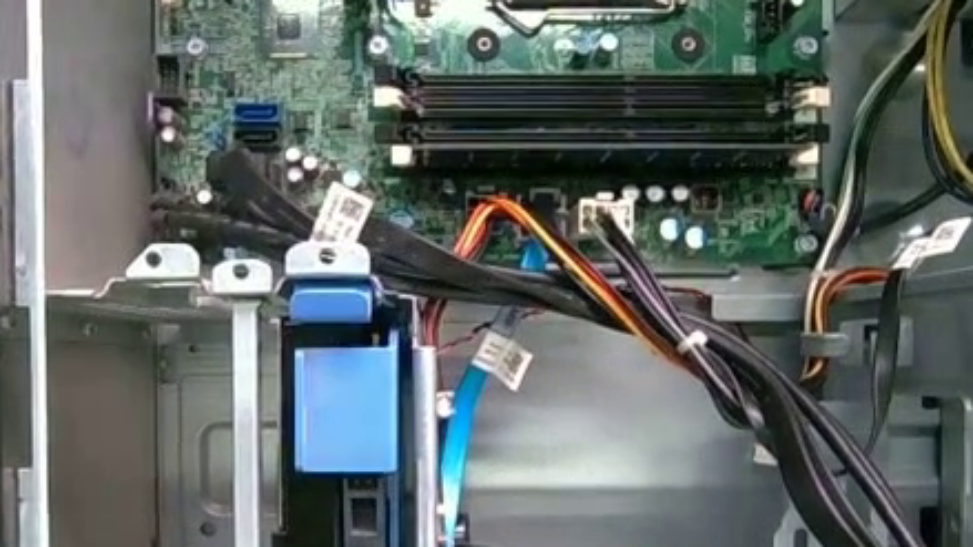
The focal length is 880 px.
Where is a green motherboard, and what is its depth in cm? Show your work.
Pixel: (253, 27)
Edges: (158, 54), (821, 54)
Size in pixels = 821 − 158 = 663 px
Actual size ≈ 24.2 cm
Depth = focal length × actual size / size in pixels = 880 × 24.2 / 663 = 32.1 cm
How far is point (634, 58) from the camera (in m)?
0.319
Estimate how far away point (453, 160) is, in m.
0.303
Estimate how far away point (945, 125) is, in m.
0.292
